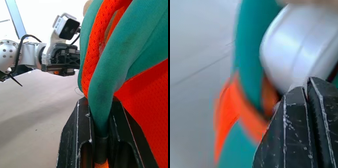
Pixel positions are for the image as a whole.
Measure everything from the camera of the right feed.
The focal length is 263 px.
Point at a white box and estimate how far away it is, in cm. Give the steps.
Position in the image: (303, 47)
Endpoints: (270, 24), (335, 64)
Span in pixels = sqrt((335 - 270)^2 + (64 - 24)^2) = 76 px
Actual span: about 3.1 cm
Distance from the camera = focal length * actual span / span in pixels = 263 * 3.1 / 76 = 10.7 cm
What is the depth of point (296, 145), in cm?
6.2
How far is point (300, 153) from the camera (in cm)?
6.0
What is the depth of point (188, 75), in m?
0.298
